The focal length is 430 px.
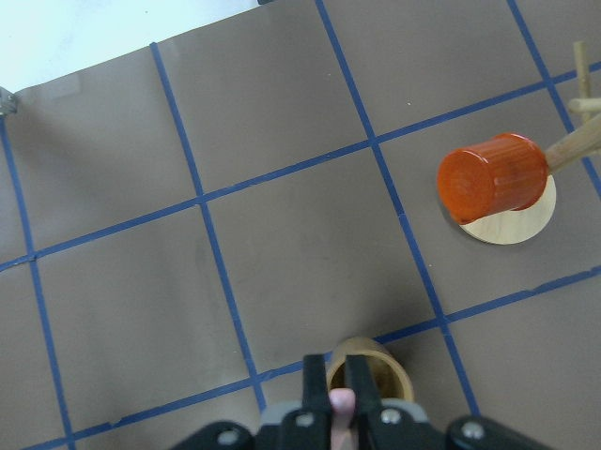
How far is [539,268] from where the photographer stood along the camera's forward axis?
20.52 inches

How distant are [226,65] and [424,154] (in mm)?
296

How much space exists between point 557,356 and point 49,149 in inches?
27.96

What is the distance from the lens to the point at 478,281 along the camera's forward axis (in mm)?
526

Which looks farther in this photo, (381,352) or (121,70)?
(121,70)

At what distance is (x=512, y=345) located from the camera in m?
0.512

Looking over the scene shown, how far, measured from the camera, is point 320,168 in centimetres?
56.6

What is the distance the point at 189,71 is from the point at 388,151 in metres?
0.297

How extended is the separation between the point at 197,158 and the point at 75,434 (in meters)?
0.385

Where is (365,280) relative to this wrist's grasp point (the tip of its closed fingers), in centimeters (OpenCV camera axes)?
(6.3, 1.3, 37.9)

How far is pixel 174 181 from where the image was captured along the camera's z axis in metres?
0.583

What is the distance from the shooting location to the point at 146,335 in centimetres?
55.5

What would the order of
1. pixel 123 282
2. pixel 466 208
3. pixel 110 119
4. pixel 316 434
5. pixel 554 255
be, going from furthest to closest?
pixel 110 119 > pixel 123 282 > pixel 554 255 > pixel 466 208 > pixel 316 434

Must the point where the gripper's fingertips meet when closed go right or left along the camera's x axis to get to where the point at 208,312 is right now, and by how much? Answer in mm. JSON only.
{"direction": "left", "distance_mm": 134}

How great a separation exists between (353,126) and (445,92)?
0.418 feet

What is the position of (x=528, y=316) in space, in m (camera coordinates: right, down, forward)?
(0.264, 0.112, 0.514)

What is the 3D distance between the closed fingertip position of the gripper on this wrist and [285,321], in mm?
388

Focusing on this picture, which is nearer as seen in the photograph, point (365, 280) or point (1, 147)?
point (365, 280)

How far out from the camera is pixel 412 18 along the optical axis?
23.06 inches

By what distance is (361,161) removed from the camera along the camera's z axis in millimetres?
562

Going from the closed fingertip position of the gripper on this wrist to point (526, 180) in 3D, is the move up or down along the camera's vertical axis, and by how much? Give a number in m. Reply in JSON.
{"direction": "up", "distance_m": 0.096}

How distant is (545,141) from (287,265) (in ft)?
1.179

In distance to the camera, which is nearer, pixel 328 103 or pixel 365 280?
pixel 365 280

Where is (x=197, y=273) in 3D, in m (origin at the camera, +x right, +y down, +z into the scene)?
(-0.140, 0.066, 0.561)

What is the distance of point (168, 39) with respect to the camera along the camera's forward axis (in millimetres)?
616

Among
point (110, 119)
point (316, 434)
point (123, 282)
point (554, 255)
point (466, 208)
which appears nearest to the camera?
point (316, 434)

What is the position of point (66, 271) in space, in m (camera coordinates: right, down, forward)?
(-0.320, 0.066, 0.578)
